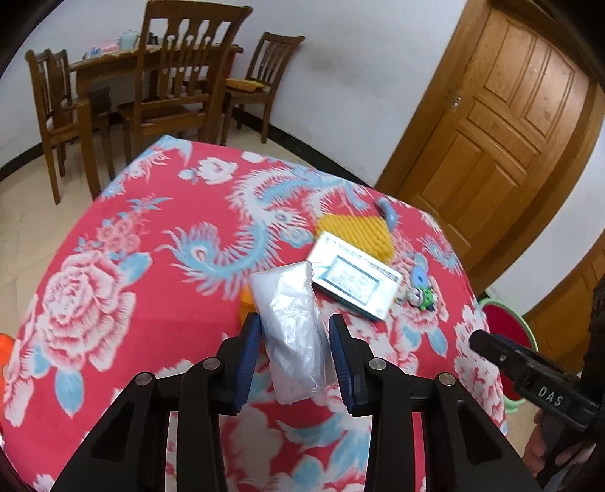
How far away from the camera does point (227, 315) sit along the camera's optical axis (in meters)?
0.177

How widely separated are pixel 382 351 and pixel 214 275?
169mm

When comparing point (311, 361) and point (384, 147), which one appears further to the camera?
point (384, 147)

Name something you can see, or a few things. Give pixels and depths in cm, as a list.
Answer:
- box (354, 280): 20.6 cm
- plastic bag (291, 333): 11.1 cm

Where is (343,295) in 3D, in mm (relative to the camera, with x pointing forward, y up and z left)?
(202, -32, -41)

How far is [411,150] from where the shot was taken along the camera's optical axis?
1.159m

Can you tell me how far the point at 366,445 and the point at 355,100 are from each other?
1573 millimetres

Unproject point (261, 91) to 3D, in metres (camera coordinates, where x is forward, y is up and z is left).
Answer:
(1.359, 1.216, 0.254)

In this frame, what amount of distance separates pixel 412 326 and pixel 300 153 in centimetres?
167.3

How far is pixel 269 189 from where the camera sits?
304mm

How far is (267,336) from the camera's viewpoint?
114 millimetres

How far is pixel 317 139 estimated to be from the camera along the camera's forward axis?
1503mm

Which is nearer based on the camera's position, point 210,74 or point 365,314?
point 365,314

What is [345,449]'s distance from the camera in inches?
5.09

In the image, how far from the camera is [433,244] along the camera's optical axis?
35.8cm

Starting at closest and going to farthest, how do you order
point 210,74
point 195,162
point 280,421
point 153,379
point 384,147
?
point 153,379, point 280,421, point 195,162, point 210,74, point 384,147

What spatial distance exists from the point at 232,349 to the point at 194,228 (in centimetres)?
17.2

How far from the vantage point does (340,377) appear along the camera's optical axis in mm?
84
